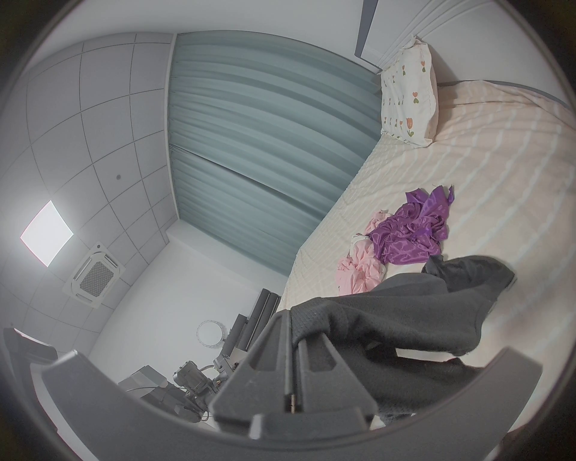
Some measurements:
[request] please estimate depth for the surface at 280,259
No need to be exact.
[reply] Approximately 2.90 m
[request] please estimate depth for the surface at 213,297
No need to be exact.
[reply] Approximately 2.73 m
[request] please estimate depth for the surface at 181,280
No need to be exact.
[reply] Approximately 2.68 m
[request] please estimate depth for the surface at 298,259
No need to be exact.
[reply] Approximately 1.79 m
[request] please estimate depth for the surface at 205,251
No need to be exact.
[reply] Approximately 2.90 m
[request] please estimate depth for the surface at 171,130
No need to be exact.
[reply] Approximately 1.69 m
